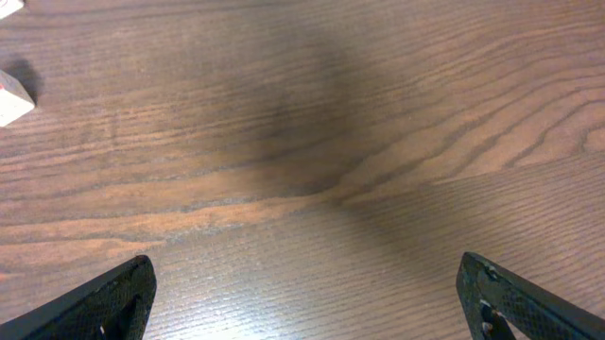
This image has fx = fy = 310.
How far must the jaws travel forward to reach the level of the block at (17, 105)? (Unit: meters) Still 0.156 m.
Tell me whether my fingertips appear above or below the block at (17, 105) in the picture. The fingertips appear below the block at (17, 105) in the picture.
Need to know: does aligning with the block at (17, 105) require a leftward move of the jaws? yes
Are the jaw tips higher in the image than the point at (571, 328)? Yes.
